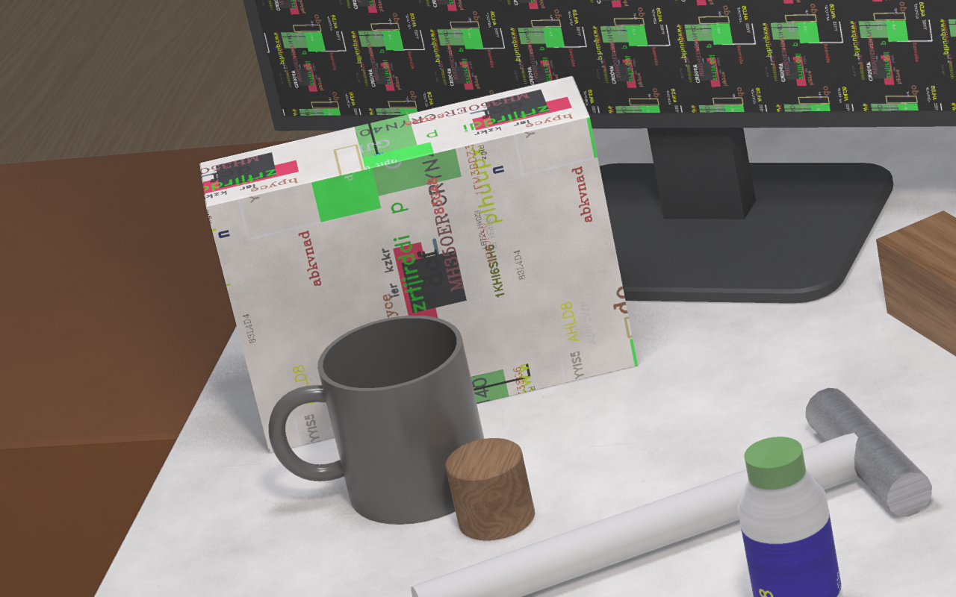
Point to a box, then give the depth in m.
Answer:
(426, 243), 1.947 m

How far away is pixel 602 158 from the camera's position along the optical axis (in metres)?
2.264

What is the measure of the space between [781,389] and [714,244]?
0.179 metres

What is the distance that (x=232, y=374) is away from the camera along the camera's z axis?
209.2 centimetres

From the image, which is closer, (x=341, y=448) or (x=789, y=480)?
(x=789, y=480)

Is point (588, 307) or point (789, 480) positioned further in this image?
point (588, 307)

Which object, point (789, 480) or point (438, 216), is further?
point (438, 216)

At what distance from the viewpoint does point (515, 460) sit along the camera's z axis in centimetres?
185.2

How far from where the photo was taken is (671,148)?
2116mm

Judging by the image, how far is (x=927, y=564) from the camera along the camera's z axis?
1.759 m

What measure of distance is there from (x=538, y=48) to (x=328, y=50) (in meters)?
0.148

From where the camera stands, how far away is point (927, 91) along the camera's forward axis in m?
2.018

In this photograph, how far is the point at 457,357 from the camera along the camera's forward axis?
6.145 ft

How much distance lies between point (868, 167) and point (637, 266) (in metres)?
0.176

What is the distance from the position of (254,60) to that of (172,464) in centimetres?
279.9

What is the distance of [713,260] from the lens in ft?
6.831

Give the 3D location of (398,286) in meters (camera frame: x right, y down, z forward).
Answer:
(-0.047, -0.007, 1.957)

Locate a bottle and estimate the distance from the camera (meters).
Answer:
[786, 524], 1.688 meters

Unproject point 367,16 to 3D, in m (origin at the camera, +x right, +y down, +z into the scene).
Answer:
(-0.071, -0.181, 2.136)
